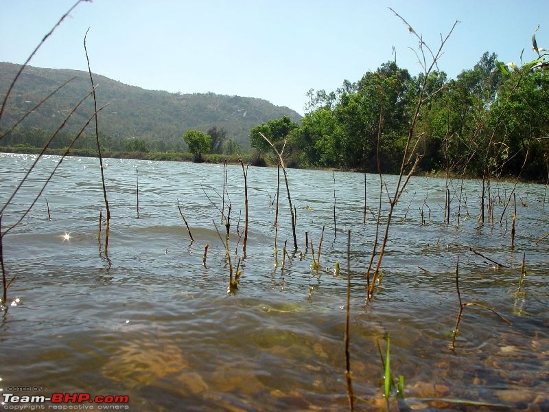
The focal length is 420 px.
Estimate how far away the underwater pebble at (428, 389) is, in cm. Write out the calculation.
Opposite edges: (406, 388), (450, 390)
True size ≈ 21.4 cm
Size in pixels = √((450 − 406)² + (390 − 388)²) = 44 px
Distance = focal length × true size / size in pixels = 420 × 21.4 / 44 = 204.3 cm
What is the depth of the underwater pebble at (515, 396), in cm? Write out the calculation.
Opposite edges: (496, 396), (534, 395)
True size ≈ 17.9 cm
Size in pixels = √((534 − 496)² + (396 − 395)²) = 38 px
Distance = focal length × true size / size in pixels = 420 × 17.9 / 38 = 197.8 cm
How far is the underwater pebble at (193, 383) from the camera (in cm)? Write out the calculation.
Opposite edges: (183, 372), (205, 391)
True size ≈ 13.9 cm
Size in pixels = √((205 − 183)² + (391 − 372)²) = 29 px
Distance = focal length × true size / size in pixels = 420 × 13.9 / 29 = 201.3 cm
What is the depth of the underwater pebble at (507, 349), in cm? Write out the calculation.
Opposite edges: (499, 350), (518, 349)
True size ≈ 11.6 cm
Size in pixels = √((518 − 499)² + (350 − 349)²) = 19 px
Distance = focal length × true size / size in pixels = 420 × 11.6 / 19 = 256.4 cm
